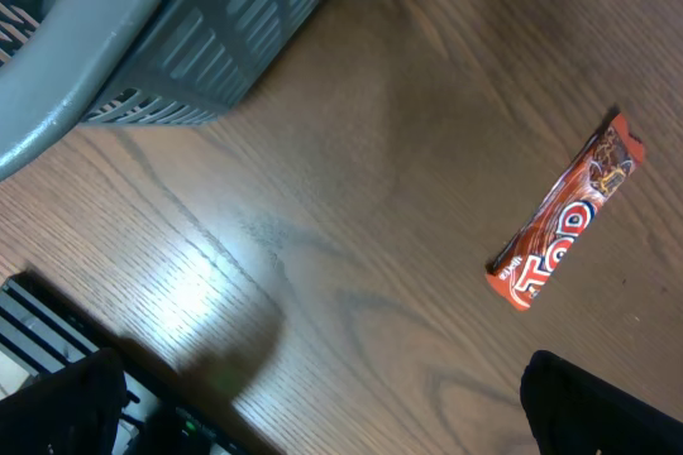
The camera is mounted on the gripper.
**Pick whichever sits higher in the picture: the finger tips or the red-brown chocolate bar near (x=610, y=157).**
the red-brown chocolate bar near (x=610, y=157)

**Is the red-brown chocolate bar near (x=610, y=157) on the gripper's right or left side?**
right

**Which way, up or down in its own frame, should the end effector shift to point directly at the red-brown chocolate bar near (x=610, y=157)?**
down

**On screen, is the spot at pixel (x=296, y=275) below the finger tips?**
no

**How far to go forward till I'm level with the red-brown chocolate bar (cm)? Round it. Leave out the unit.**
27

